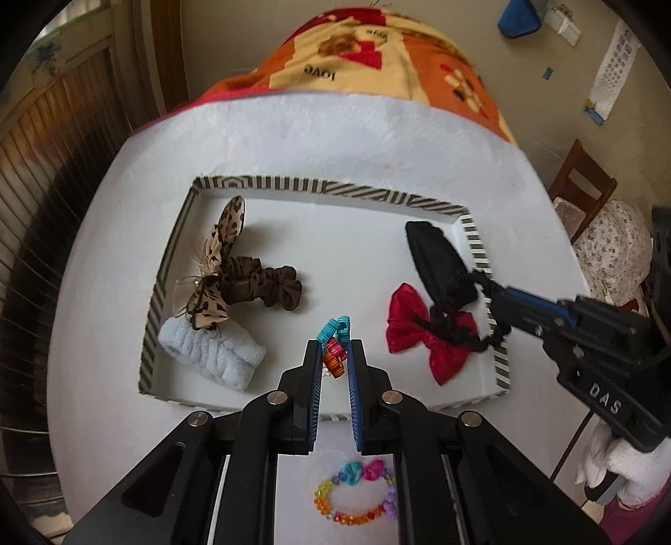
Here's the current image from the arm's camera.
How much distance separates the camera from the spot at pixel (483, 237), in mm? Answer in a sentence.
The spot at pixel (483, 237) is at a depth of 320 mm.
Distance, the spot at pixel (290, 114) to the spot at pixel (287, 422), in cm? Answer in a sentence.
The actual distance between the spot at pixel (290, 114) and the spot at pixel (287, 422) is close to 35.7 cm.
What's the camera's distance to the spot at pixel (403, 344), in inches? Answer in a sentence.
From where the picture was taken, the spot at pixel (403, 344) is about 8.9 in away.
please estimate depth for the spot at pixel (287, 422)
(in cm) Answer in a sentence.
The distance between the lens and the spot at pixel (287, 422) is 7.1 cm.
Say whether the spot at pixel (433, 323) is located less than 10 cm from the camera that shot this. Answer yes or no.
No.
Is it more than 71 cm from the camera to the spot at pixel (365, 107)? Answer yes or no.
No.
